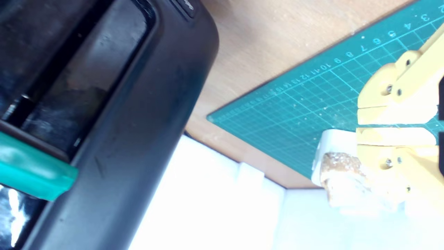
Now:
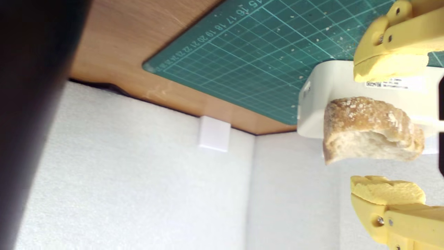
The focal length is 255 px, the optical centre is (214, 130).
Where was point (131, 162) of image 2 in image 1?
[182, 186]
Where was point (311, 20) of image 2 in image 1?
[314, 102]
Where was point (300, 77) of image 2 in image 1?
[314, 138]
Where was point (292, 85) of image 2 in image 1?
[309, 144]
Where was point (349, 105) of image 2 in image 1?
[334, 156]
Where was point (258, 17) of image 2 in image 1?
[281, 97]
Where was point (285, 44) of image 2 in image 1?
[300, 114]
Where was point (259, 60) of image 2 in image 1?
[284, 122]
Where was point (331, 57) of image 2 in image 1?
[333, 127]
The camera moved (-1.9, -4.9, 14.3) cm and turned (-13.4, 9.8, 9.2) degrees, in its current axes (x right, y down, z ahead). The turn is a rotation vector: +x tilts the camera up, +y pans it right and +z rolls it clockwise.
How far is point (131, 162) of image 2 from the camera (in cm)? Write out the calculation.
Match in image 1: (182, 186)
Lens distortion: small
Without the rotation = (182, 186) rotated by (13.4, -9.8, -9.2) degrees = (143, 134)
Shift in y = 134 − 162 = -28 px
Pixels from centre = 134 − 130 = 4 px
Depth = (focal length × move down − pixels from centre × move ahead) ÷ shift = (255 × (-4.9) − 4 × 14.3) ÷ (-28) = (-1249.5 − 57.2) ÷ (-28) = -1306.7 ÷ (-28) = 46.7 cm
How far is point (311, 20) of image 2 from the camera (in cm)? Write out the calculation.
Match in image 1: (314, 102)
Lens distortion: small
Without the rotation = (314, 102) rotated by (13.4, -9.8, -9.2) degrees = (260, 29)
Shift in x = 260 − 311 = -51 px
Pixels from centre = 260 − 214 = 46 px
Depth = (focal length × move right − pixels from centre × move ahead) ÷ shift = (255 × (-1.9) − 46 × 14.3) ÷ (-51) = (-484.5 − 657.8) ÷ (-51) = -1142.3 ÷ (-51) = 22.4 cm
